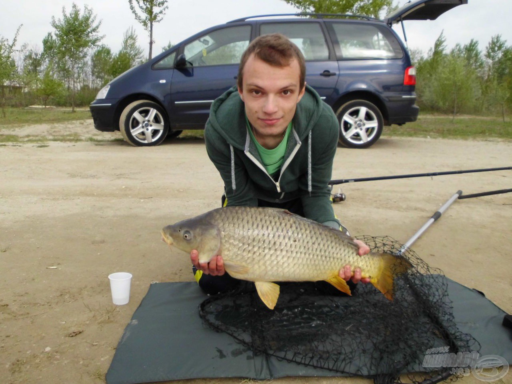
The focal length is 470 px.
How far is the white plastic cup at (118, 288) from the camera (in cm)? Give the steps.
Endpoints: (120, 272), (120, 305)
Physical size ≈ 14.0 cm
Apparent size = 305 − 272 = 33 px
Distance from the camera = focal length × physical size / apparent size = 470 × 14.0 / 33 = 199.4 cm
